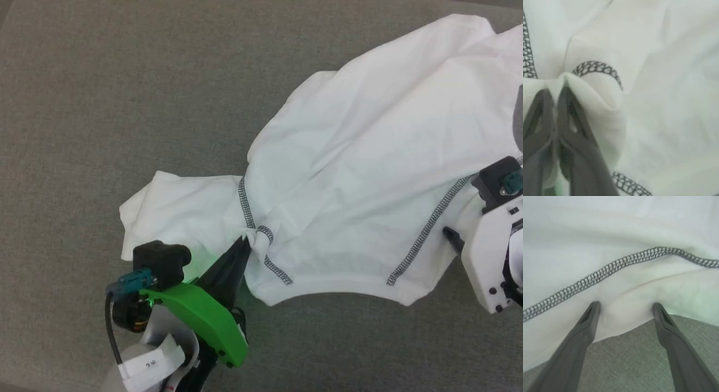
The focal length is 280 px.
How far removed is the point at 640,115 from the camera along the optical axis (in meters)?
0.20

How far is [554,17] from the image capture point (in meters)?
0.17

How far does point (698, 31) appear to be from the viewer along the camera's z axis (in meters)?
0.26

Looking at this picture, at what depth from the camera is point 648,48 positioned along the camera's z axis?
20.8cm

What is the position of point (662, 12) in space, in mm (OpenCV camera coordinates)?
(31, -68, 231)

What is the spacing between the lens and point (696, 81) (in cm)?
24.8

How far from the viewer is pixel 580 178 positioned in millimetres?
87

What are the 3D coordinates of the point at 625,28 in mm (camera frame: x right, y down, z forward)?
(3, -49, 199)

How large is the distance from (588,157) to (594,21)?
126 mm

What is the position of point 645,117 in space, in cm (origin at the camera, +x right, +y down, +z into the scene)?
(1.5, 1.3, 19.8)

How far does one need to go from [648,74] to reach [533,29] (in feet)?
0.30

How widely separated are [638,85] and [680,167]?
0.06m

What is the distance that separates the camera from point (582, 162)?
0.302ft

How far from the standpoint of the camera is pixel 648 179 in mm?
186

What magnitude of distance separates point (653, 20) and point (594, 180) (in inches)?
6.27

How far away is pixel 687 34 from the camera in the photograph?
0.26m
